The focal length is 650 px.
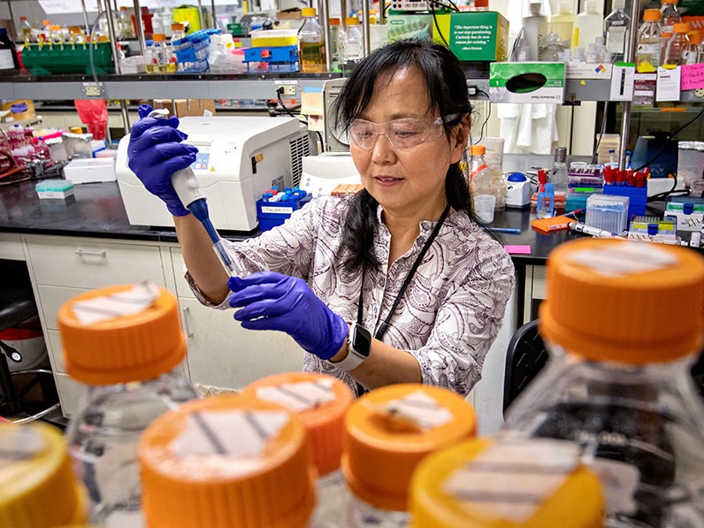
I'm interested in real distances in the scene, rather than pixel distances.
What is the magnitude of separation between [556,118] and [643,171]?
8.82 ft

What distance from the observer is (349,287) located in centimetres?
157

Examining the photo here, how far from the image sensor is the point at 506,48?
2667 mm

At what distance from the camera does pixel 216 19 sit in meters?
5.57

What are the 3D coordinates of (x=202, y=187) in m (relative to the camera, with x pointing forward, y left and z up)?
(2.49, 0.57, 0.29)

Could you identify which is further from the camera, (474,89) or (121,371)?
(474,89)

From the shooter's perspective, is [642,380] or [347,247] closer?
[642,380]

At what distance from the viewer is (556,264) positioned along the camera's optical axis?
0.40 meters

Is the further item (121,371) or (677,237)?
(677,237)

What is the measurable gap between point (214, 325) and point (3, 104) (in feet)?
11.6

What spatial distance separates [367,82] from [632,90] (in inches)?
53.1

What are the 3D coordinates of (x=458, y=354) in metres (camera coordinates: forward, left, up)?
(1.34, -0.22, -0.18)

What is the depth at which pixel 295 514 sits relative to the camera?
39 cm

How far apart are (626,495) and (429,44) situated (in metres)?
1.19

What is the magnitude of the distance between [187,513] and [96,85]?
313cm

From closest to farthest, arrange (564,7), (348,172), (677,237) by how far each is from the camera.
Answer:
(677,237), (348,172), (564,7)

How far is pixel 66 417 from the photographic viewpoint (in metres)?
3.19

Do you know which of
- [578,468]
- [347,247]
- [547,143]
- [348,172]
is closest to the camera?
[578,468]

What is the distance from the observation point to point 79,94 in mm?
3189

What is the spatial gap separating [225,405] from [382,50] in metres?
1.18

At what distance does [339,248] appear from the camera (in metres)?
1.62

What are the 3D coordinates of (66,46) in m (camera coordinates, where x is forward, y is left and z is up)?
(3.39, 1.48, 1.13)

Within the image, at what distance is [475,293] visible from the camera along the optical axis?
4.69 ft
